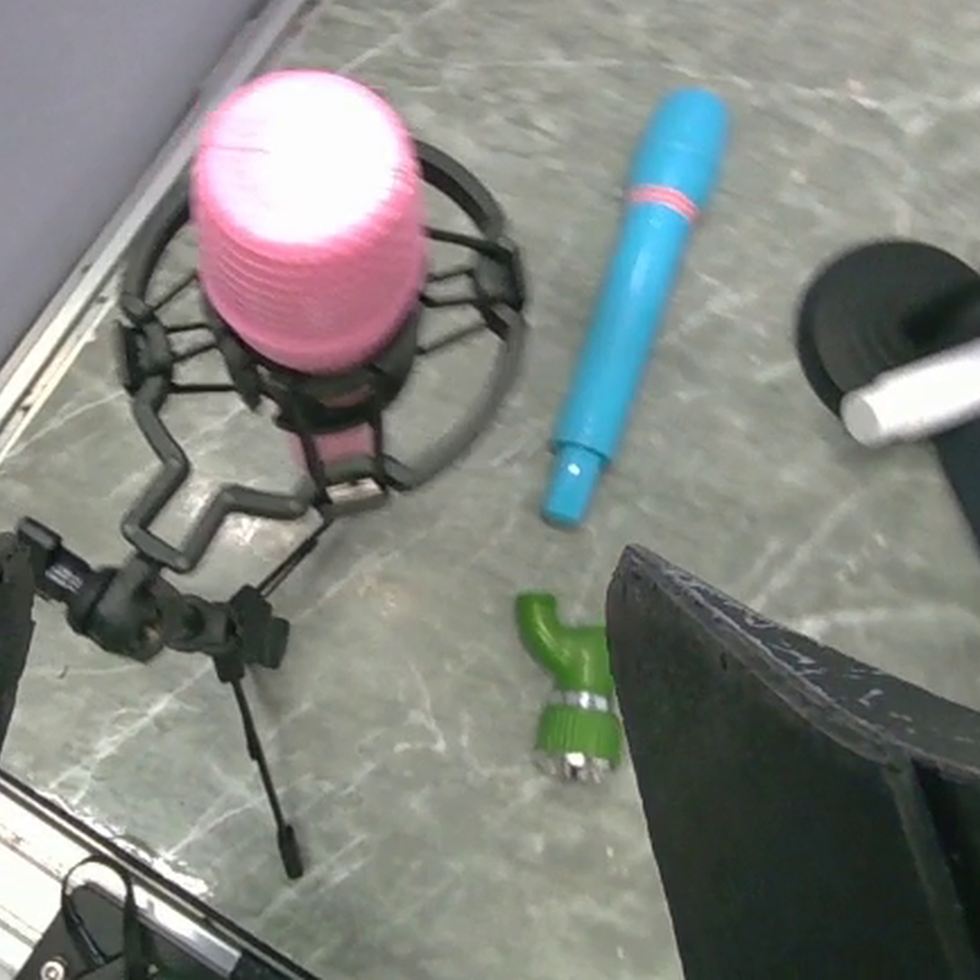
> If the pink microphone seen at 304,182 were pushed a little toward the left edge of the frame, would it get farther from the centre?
Yes.
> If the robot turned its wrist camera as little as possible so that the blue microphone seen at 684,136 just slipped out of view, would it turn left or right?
Left.
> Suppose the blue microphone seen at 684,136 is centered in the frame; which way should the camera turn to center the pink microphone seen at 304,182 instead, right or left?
Left.
